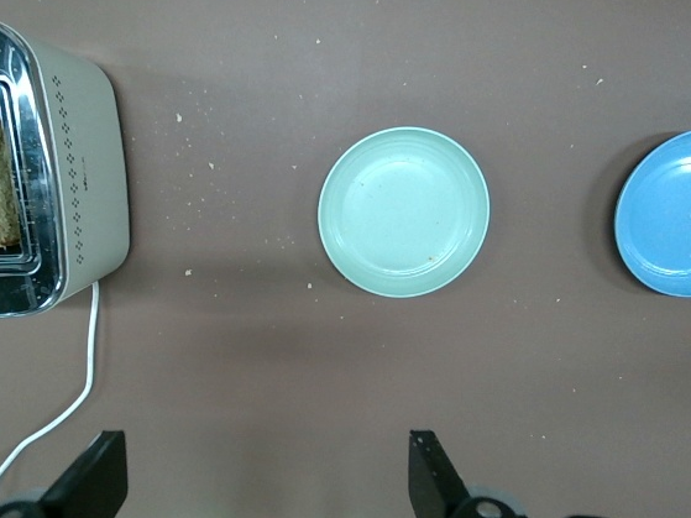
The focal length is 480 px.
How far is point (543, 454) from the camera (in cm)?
64.3
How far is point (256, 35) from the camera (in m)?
0.54
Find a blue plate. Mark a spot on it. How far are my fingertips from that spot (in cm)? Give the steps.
Where the fingertips would meet: at (269, 440), depth: about 16.4 cm
Blue plate: at (654, 207), depth: about 56.1 cm
Ahead = object depth - fingertip depth = 56.1 - 16.4 = 39.7 cm
Right of the fingertips: about 43.0 cm
Down from the fingertips: about -12.4 cm
Distance = sqrt(ahead^2 + right^2 + down^2) = sqrt(39.7^2 + 43.0^2 + (-12.4)^2) = 59.8 cm
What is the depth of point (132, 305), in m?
0.60
